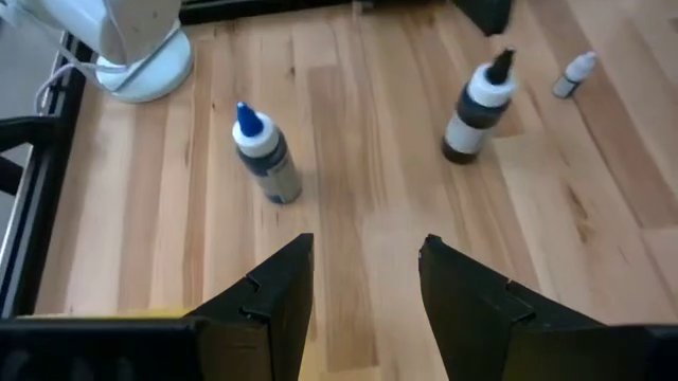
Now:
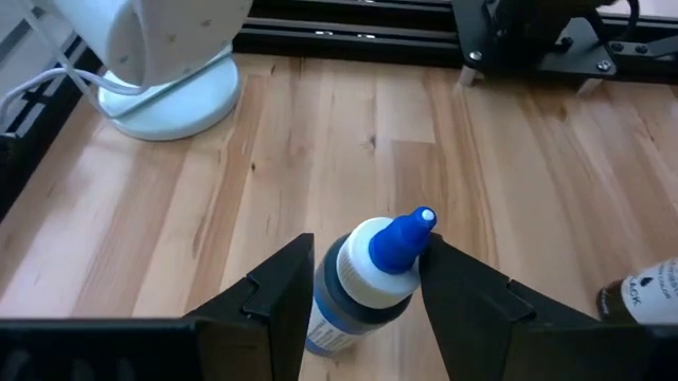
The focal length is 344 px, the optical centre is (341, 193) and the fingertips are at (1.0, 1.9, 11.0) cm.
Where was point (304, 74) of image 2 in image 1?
[238, 32]
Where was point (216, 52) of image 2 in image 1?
[169, 28]
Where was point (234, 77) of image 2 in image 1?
[187, 45]
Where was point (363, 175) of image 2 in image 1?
[288, 95]
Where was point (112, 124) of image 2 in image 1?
[113, 96]
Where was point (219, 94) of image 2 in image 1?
[180, 60]
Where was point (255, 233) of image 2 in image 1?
[222, 145]
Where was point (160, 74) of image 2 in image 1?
[136, 53]
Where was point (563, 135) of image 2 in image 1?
[430, 38]
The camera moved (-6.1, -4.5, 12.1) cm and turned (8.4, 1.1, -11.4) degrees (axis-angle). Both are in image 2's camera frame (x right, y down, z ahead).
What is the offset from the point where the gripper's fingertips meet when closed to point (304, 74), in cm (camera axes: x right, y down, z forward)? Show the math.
In image 1: (238, 32)
Lens distortion: small
Without the rotation = (238, 32) rotated by (-8.4, -1.1, 11.4) degrees = (264, 73)
Disparity in x = 264 − 304 = -40 px
Pixels from centre = 264 − 341 = -77 px
Depth = (focal length × move right − pixels from centre × move ahead) ÷ disparity = (344 × (-6.1) − (-77) × 12.1) ÷ (-40) = (-2098.4 − (-931.7)) ÷ (-40) = -1166.7 ÷ (-40) = 29.2 cm
Right of the camera = (x − centre x) × depth ÷ focal length = (304 − 341) × 29.2 ÷ 344 = -3.1 cm
Down from the camera = (y − centre y) × depth ÷ focal length = (74 − 193) × 29.2 ÷ 344 = -10.1 cm
From the fingertips = (right, down, depth) − fingertips = (-3.1, -10.1, 29.2) − (1.0, 1.9, 11.0) = (-4.1, -12.0, 18.2) cm
Between the fingers? no
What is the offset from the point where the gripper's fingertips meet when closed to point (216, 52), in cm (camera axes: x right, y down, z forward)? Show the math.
In image 1: (169, 28)
Lens distortion: small, but the parallax is too slight for a reliable depth
Depth ≈ 22.4 cm
Right of the camera = (x − centre x) × depth ÷ focal length = (216 − 341) × 22.4 ÷ 344 = -8.1 cm
Down from the camera = (y − centre y) × depth ÷ focal length = (52 − 193) × 22.4 ÷ 344 = -9.2 cm
From the fingertips = (right, down, depth) − fingertips = (-8.1, -9.2, 22.4) − (1.0, 1.9, 11.0) = (-9.1, -11.1, 11.4) cm
Between the fingers? no
